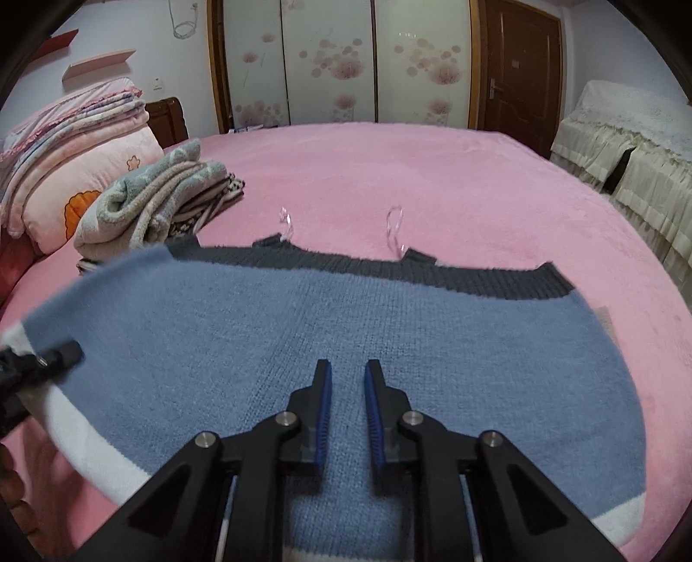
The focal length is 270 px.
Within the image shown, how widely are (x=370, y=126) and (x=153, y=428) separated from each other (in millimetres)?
1317

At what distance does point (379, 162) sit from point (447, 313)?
1.458ft

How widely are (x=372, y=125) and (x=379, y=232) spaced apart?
1104 millimetres

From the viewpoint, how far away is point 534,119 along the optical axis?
1.673 m

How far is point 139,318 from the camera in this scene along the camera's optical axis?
0.535 feet

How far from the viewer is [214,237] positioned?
31.0cm

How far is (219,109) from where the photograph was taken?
172.2 cm

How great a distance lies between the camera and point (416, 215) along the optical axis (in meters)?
0.305

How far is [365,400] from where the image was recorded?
0.116 meters

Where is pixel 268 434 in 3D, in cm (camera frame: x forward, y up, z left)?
(7.3, -4.3, 2.5)

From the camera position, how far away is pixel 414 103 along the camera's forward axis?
151.4 centimetres

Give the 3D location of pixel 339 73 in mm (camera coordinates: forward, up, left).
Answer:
(1450, 1675, 57)

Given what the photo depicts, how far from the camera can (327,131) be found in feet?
3.188

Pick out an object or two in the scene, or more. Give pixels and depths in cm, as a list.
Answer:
- pink bed (433, 172): 44.1 cm

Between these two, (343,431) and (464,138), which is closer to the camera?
(343,431)

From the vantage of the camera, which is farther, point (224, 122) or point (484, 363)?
point (224, 122)

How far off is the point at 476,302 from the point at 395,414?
0.396 feet

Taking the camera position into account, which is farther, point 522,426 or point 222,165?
point 222,165
